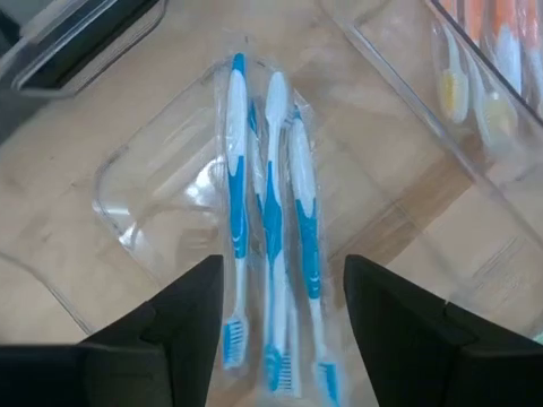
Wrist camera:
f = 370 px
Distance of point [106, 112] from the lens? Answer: 229 mm, roughly.
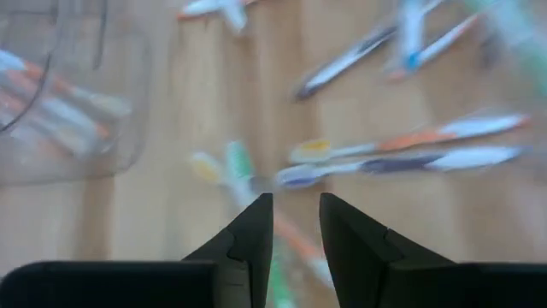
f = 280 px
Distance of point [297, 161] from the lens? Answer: 203 mm, roughly.
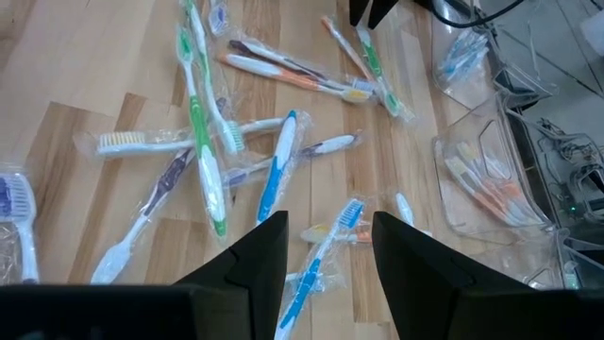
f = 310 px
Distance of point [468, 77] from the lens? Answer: 575 mm, roughly.
